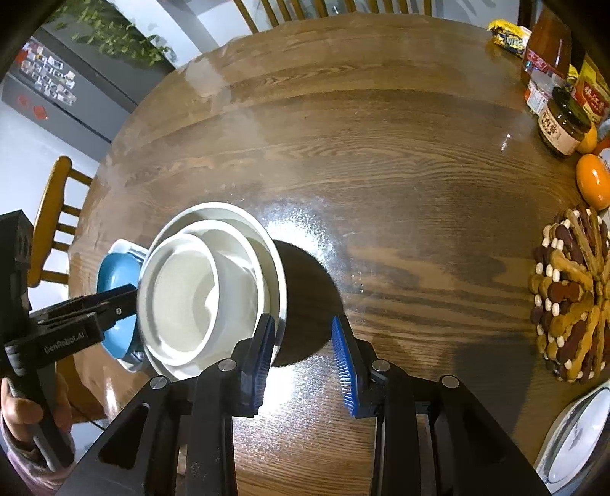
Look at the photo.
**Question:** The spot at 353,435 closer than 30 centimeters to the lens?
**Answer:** Yes

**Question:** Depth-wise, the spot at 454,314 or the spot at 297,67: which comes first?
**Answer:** The spot at 454,314

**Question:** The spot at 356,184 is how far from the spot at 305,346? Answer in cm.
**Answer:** 13.8 centimeters

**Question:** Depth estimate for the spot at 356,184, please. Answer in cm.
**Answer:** 18.9 centimeters

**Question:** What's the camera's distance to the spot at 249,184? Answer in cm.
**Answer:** 22.3 centimeters

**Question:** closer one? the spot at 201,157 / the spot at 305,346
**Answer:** The spot at 305,346

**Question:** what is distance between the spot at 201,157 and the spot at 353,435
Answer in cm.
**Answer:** 33.6 centimeters

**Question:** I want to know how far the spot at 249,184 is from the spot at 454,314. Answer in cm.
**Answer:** 21.6 centimeters

